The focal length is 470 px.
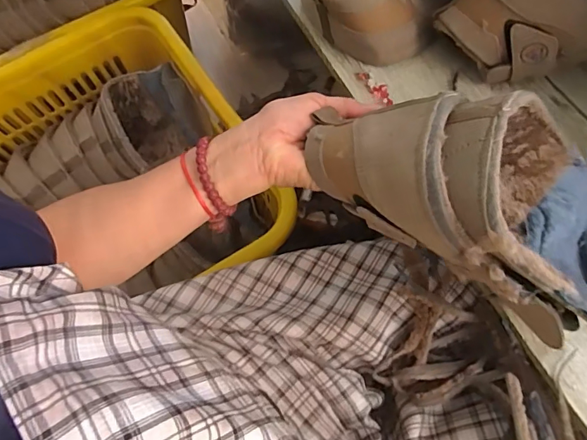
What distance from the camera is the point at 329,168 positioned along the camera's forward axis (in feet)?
1.088

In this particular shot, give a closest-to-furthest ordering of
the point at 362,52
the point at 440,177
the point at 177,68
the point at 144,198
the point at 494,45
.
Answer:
the point at 440,177
the point at 144,198
the point at 494,45
the point at 362,52
the point at 177,68

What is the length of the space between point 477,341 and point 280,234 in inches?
10.91

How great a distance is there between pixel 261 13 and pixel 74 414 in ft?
3.428

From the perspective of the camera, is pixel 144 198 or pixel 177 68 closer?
pixel 144 198

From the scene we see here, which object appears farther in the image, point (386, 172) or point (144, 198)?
point (144, 198)

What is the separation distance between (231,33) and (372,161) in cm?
96.7

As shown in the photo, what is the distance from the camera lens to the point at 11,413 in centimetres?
18.7

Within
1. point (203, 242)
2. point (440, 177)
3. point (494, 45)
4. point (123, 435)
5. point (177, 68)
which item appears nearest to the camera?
point (123, 435)

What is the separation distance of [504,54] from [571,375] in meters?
0.324

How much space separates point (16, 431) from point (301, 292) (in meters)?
0.316

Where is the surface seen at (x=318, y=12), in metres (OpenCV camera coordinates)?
(0.032, -0.253, 0.542)

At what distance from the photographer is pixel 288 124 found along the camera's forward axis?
1.167 ft

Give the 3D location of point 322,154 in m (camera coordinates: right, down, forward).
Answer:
(0.022, -0.049, 0.332)

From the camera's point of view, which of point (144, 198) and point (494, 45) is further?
point (494, 45)

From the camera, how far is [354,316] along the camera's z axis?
1.482 feet

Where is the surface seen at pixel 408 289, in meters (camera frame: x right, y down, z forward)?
(0.113, 0.066, 0.456)

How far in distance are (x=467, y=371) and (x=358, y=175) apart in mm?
267

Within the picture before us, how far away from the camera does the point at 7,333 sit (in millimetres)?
202

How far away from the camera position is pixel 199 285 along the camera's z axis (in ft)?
1.578

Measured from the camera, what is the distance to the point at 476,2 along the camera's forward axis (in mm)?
469

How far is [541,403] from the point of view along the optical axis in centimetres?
42.5

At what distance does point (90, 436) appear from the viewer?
0.658 feet
